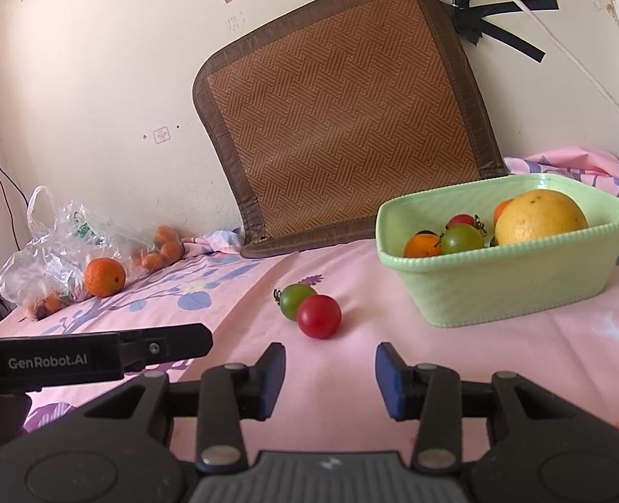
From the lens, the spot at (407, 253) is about 25.1cm away.
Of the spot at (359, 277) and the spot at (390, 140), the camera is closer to the spot at (359, 277).
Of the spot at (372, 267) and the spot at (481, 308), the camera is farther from the spot at (372, 267).
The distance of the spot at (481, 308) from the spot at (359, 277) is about 13.4cm.
